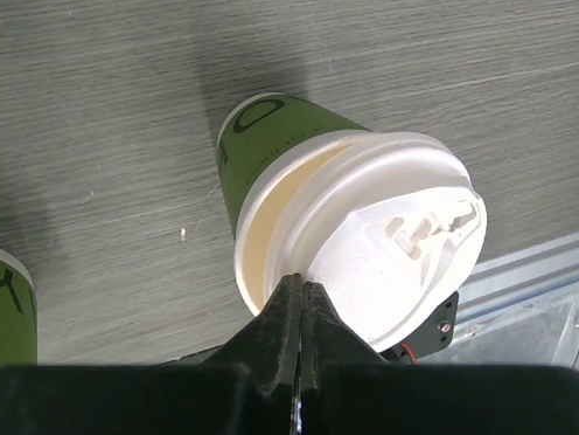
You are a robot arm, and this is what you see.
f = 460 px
Please estimate how far the spot at (162, 428) lies from the round white plastic sip lid located at (402, 234).
about 129 mm
What's the distance to the spot at (28, 205) from the camera position?
about 234 mm
Determine whether the round white plastic sip lid located at (402, 234) or the spot at (501, 274) is closer to the camera.
the round white plastic sip lid located at (402, 234)
From where the camera is, is the spot at (572, 399) the more distant one compared to the spot at (562, 179)? Yes or no?
no
Measure the spot at (572, 399) to the spot at (501, 274), straight line.
about 395 mm
Estimate the distance from the camera to the spot at (47, 276).
about 255 mm
Report the depth value at the spot at (480, 298).
about 396 mm
